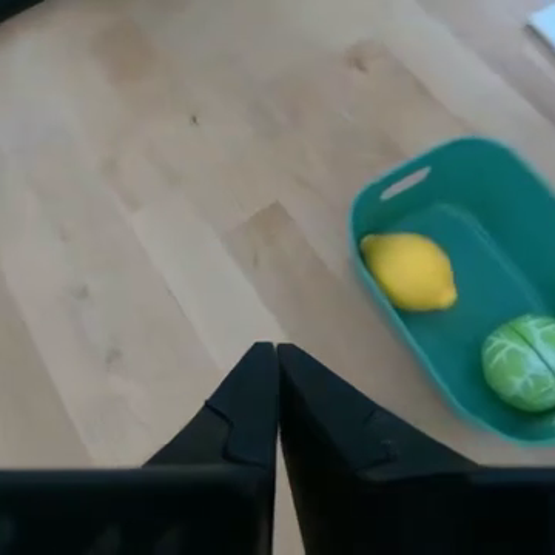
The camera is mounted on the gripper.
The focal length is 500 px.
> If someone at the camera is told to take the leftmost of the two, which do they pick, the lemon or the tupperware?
the lemon
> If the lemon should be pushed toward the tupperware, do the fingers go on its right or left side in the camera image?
left
